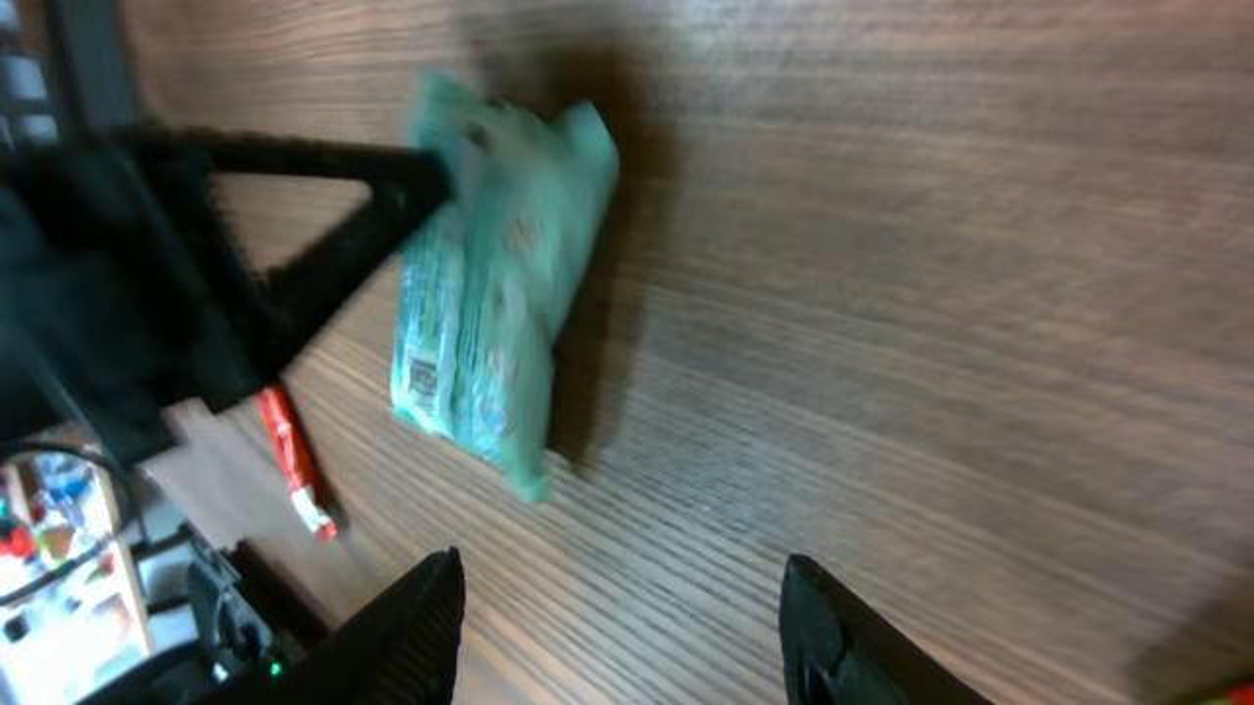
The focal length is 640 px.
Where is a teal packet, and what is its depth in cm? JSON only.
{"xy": [494, 255], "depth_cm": 17.7}
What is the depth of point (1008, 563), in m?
0.13
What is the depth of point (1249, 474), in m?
0.10
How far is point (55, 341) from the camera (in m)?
0.12
